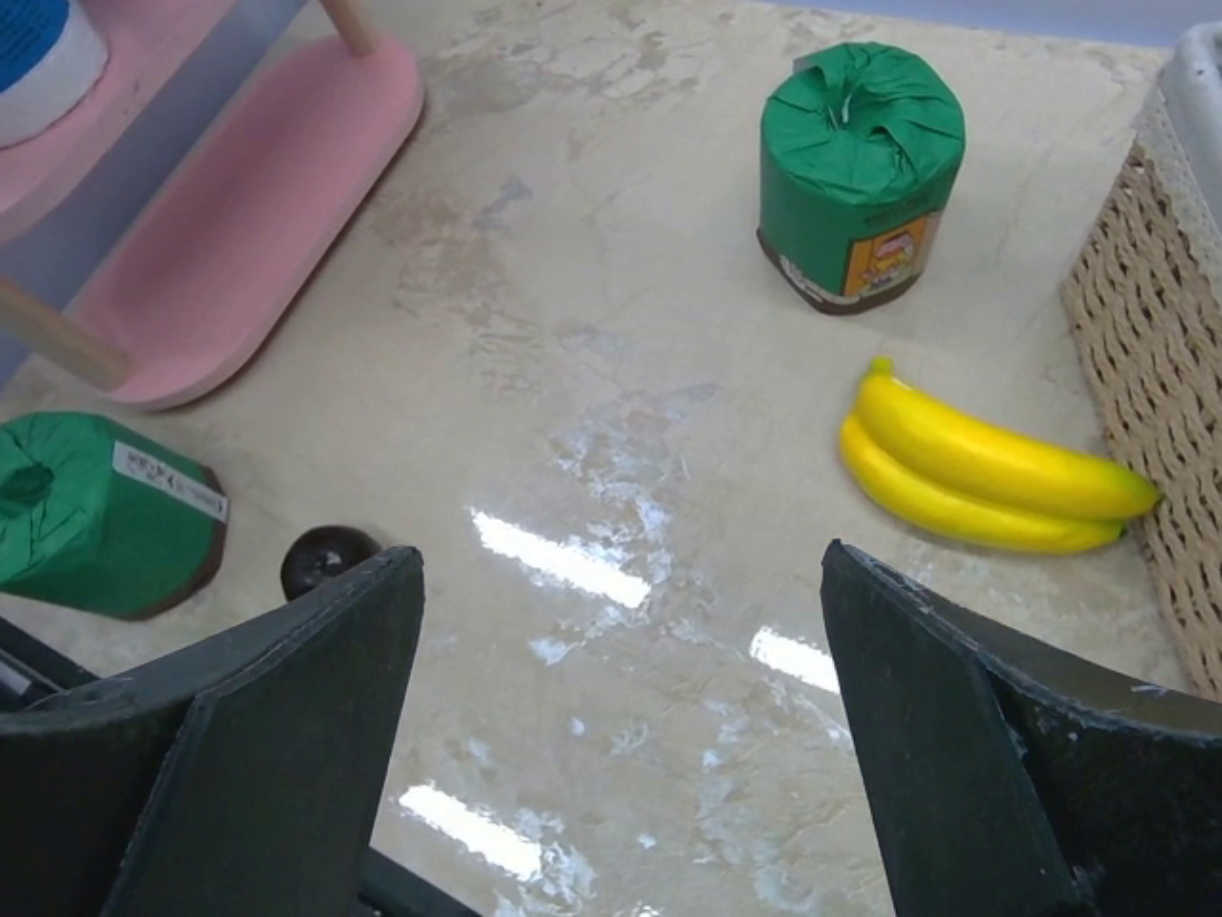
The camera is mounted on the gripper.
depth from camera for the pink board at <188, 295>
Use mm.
589 mm or so.
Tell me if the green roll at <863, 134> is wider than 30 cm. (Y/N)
N
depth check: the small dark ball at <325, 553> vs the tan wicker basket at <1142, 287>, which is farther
The small dark ball, I'd say.
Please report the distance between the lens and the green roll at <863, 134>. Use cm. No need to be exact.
Close to 42 cm.
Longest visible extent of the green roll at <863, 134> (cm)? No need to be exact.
Around 15 cm, longest side.
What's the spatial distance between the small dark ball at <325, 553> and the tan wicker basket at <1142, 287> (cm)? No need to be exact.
The distance is about 47 cm.
